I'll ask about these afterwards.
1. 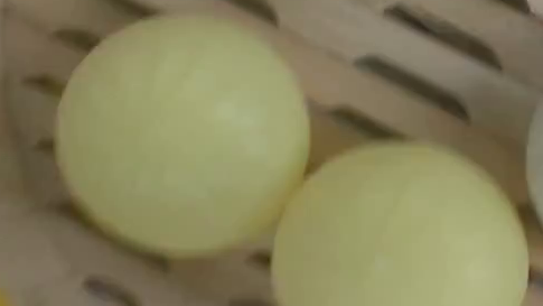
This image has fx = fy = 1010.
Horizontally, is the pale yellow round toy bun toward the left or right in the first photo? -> left
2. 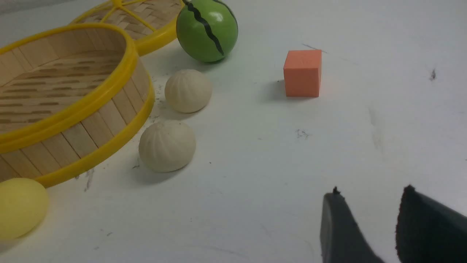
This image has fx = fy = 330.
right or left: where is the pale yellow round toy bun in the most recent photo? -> left
